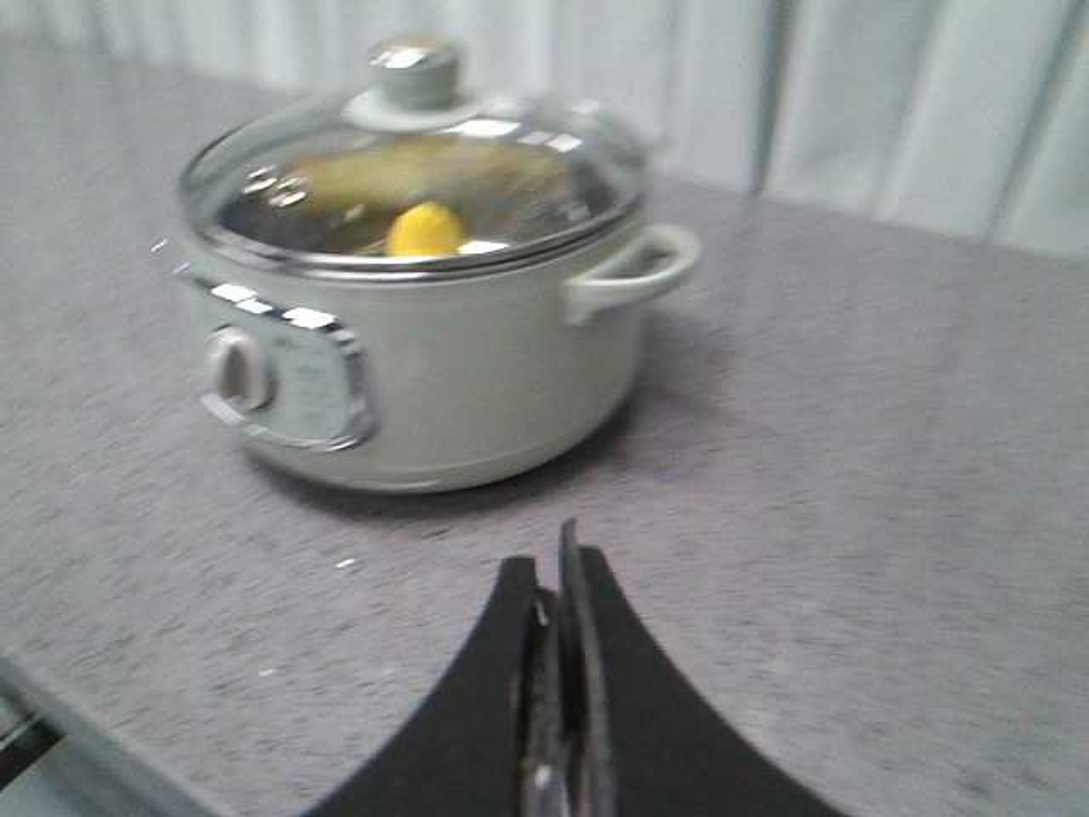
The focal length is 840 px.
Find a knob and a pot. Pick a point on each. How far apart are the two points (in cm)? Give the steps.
Knob: at (240, 366), depth ≈ 37.5 cm
Pot: at (421, 271), depth ≈ 34.6 cm
Gap in the image plane ≈ 9.3 cm
Depth gap = 37.5 - 34.6 = 2.9 cm
Straight-line distance = √(gap in the image plane² + depth gap²) = √(9.3² + 2.9²) = 9.7 cm
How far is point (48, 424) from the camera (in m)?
0.495
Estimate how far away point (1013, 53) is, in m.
0.603
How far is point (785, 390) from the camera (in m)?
0.516
